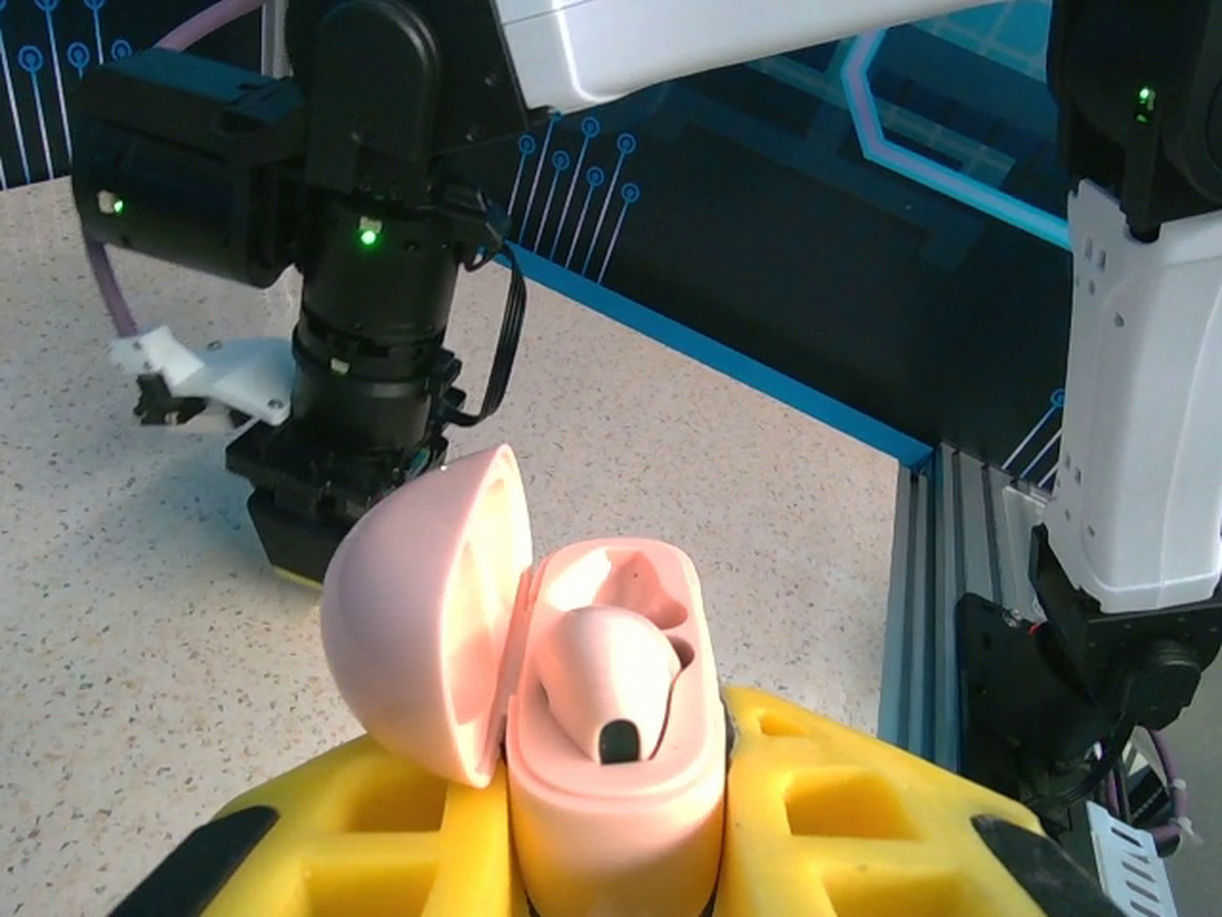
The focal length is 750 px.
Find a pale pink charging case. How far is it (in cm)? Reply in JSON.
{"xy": [615, 774], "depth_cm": 6.1}
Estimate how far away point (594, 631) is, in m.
0.067
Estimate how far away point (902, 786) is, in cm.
6.4
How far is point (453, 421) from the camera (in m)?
0.353
